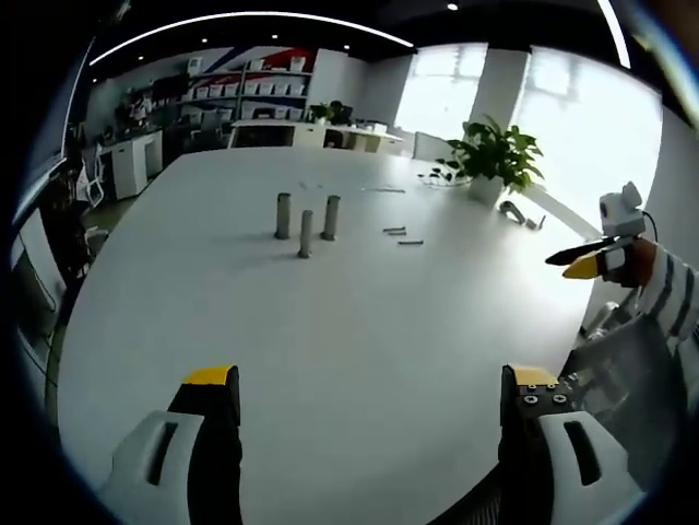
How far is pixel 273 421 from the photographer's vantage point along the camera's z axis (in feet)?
0.44

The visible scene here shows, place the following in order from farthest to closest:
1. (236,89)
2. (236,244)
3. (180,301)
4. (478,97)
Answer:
(236,89), (478,97), (236,244), (180,301)

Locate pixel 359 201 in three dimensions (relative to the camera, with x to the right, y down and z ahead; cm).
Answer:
(-1.3, -14.3, 49.8)

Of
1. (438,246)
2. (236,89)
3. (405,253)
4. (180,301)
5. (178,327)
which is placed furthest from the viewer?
(236,89)

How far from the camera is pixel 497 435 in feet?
0.48

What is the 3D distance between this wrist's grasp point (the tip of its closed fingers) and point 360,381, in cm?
7.7

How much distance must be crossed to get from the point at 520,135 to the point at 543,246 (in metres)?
0.42

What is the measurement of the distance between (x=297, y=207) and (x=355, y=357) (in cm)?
31.6

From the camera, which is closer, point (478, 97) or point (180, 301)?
point (180, 301)

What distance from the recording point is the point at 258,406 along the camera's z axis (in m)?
0.14

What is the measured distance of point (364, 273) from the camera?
29.9 centimetres

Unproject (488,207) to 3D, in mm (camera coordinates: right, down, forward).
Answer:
(476, -230, 785)

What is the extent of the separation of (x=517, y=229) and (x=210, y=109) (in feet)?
18.93

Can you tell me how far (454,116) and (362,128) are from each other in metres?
1.51

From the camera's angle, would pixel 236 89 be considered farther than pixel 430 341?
Yes

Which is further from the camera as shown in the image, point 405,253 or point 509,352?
point 405,253

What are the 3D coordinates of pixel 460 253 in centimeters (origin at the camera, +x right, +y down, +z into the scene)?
(17.8, -2.5, 40.8)

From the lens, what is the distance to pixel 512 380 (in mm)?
80

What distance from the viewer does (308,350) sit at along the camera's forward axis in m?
0.19

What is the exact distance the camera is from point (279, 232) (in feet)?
1.04

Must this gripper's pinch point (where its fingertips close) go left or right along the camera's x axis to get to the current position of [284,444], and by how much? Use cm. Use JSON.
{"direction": "left", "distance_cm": 6.2}

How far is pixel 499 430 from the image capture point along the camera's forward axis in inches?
5.93

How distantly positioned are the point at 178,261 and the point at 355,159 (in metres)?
0.83

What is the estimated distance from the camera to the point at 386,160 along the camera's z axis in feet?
3.33

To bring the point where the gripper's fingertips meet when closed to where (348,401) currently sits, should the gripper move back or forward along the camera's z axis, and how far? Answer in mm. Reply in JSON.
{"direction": "forward", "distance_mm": 48}

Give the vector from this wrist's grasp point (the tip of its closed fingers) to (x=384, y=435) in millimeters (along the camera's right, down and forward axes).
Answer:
(11, 73, 28)

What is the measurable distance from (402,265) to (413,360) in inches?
6.16
